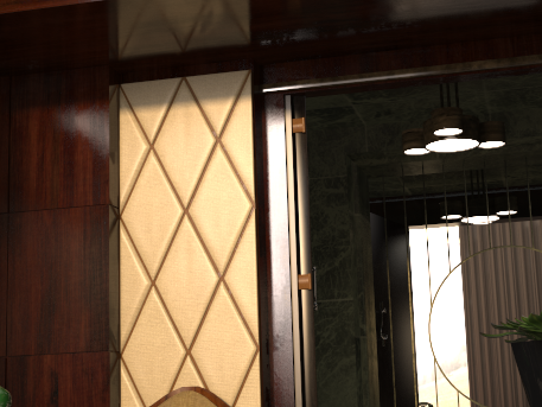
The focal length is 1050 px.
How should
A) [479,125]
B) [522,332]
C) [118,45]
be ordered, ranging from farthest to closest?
[479,125] → [118,45] → [522,332]

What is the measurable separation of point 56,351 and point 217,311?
0.69 m

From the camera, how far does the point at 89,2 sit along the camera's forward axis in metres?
3.88

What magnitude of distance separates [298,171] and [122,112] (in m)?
0.80

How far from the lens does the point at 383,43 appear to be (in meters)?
4.37

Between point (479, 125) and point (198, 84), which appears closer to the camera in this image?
point (198, 84)

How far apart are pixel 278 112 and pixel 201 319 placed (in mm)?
952

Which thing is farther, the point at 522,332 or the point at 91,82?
the point at 91,82

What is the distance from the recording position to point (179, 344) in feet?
14.2

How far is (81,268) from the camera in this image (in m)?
4.39

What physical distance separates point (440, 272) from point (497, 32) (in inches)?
80.7

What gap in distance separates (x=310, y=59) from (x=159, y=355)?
1409mm

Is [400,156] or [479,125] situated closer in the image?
[479,125]

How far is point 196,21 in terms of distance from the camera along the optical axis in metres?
4.09

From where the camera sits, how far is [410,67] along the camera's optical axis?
4428 mm

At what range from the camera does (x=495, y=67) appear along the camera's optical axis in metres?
4.31

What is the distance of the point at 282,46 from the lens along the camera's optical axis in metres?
4.39

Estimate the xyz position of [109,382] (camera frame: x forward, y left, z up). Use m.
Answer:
(4.27, 0.65, -0.72)

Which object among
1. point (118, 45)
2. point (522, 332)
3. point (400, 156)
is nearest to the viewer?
point (522, 332)

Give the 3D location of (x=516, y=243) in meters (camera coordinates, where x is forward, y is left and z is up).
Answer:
(5.94, -1.40, -0.23)

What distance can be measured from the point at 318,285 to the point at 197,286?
1.62 metres

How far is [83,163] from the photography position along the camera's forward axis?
14.7 ft

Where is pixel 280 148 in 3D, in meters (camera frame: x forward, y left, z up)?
(4.51, -0.04, 0.23)
